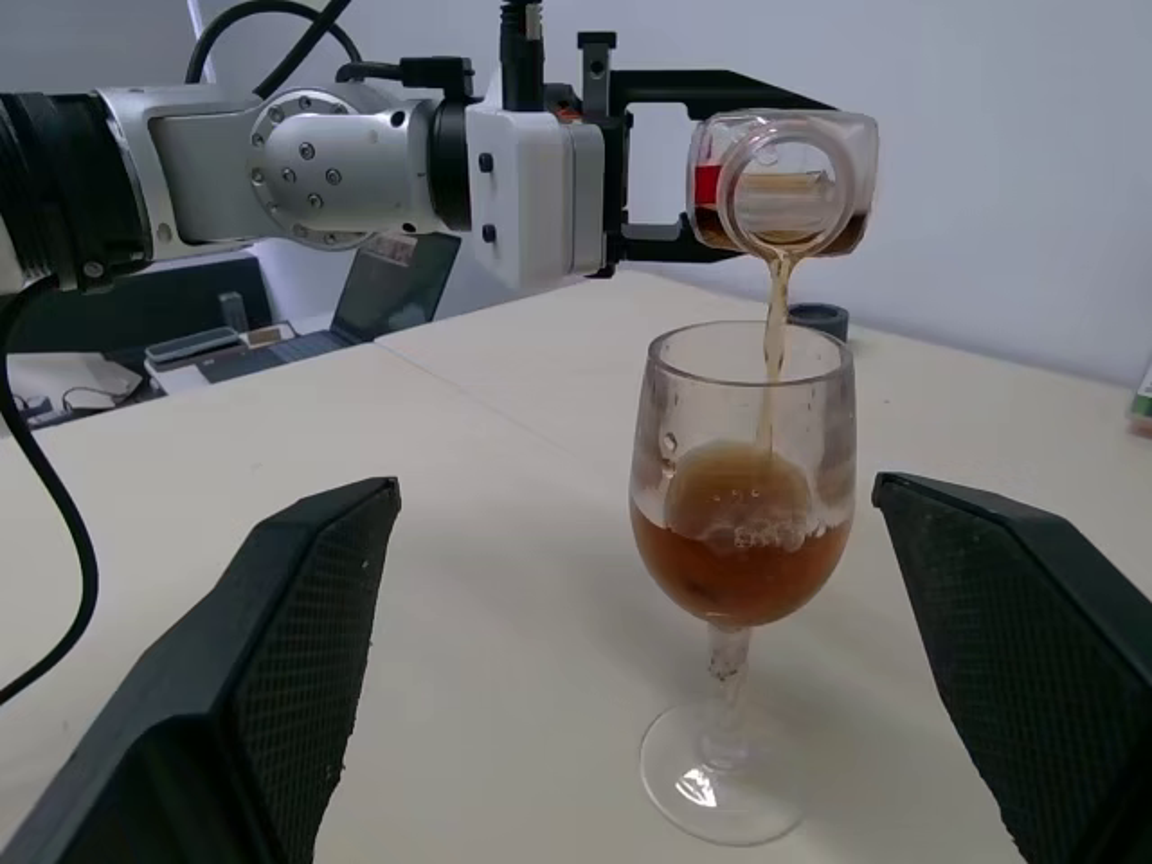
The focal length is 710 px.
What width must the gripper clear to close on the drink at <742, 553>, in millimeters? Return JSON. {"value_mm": 58}
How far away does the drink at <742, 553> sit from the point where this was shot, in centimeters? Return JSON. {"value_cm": 20.9}
